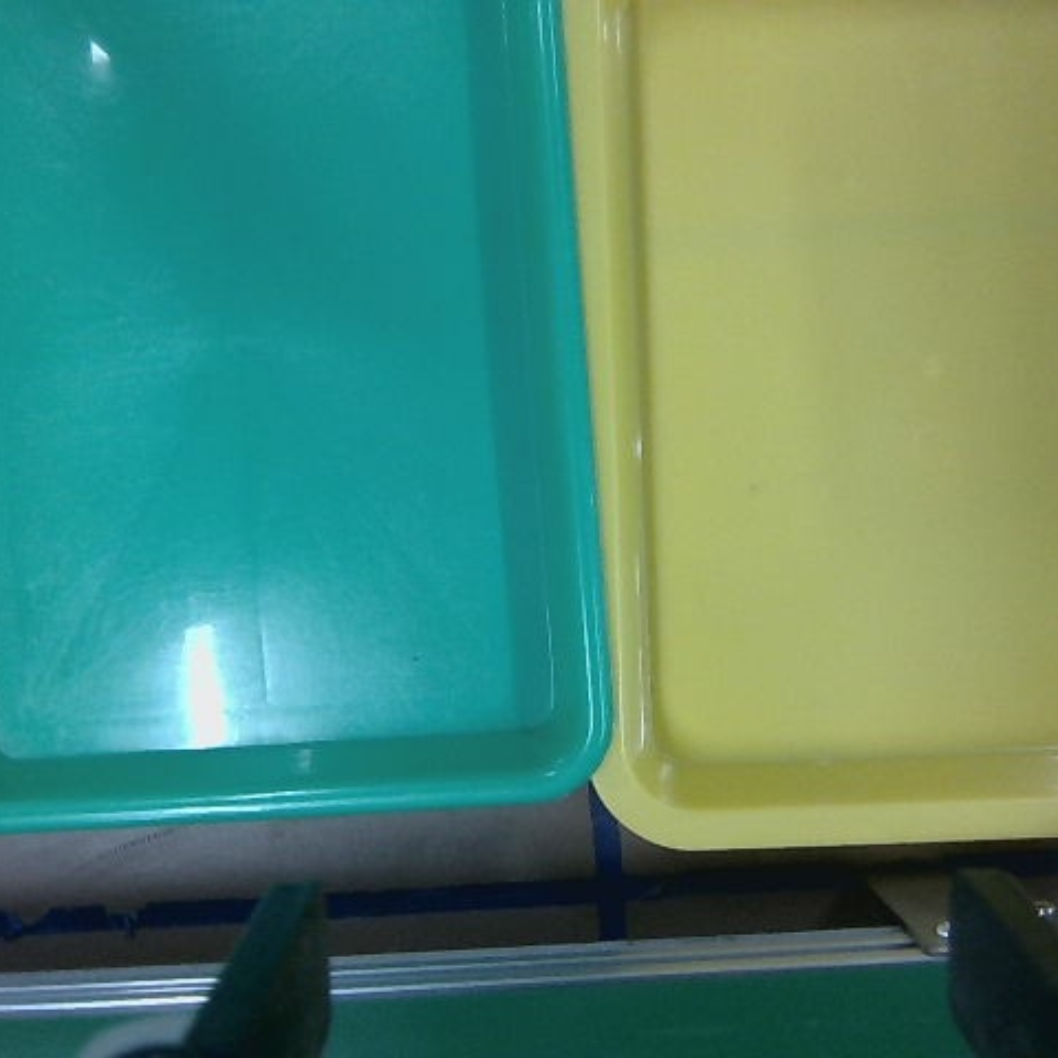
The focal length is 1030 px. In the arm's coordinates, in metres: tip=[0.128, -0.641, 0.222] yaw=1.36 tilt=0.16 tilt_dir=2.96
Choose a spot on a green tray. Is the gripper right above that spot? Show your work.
Green tray: pixel (221, 281)
Going straight down, the gripper lands at: (597, 727)
Error right in the image ≈ -0.131 m
Error up in the image ≈ 0.160 m
Image right, in the arm's axes = (cos(yaw), sin(yaw)) = (cos(1.36), sin(1.36)) = (0.209, 0.978)
Image up, in the arm's axes = (-sin(yaw), cos(yaw)) = (-0.978, 0.209)
Move = error right × image right + error up × image up = -0.131 × (0.209, 0.978) + 0.160 × (-0.978, 0.209) = (-0.184, -0.095) m
Goal = tip + move = (0.128, -0.641) + (-0.184, -0.095) = (-0.056, -0.736) m
Length of the move = √((-0.184)² + (-0.095)²) = 0.207 m
Lined up (within 0.02 m)? 0.207 ≥ 0.02, so no
